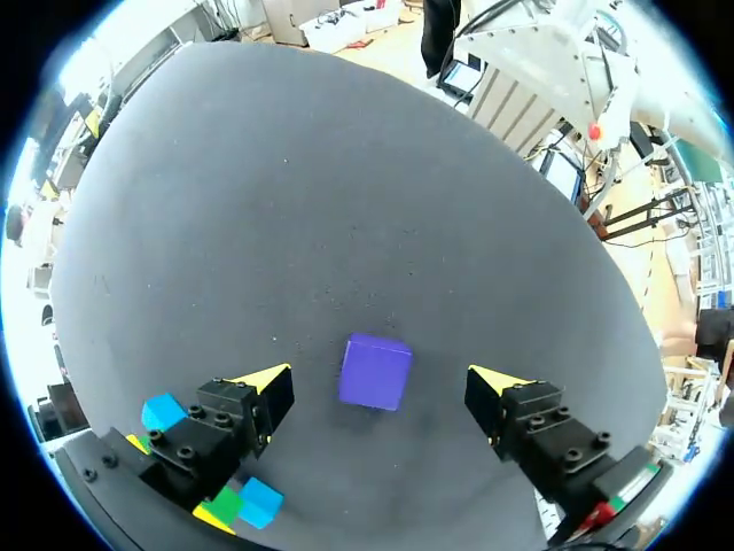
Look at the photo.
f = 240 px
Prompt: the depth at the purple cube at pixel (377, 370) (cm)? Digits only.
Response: 10.6

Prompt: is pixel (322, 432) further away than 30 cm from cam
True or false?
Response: False

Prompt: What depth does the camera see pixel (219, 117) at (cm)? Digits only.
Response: 15.4

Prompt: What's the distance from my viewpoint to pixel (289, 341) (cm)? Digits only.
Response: 13.6

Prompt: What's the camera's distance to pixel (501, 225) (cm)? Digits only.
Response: 14.5

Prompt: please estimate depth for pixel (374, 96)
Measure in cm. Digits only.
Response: 15.5

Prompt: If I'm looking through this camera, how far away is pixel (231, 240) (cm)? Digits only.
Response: 14.2

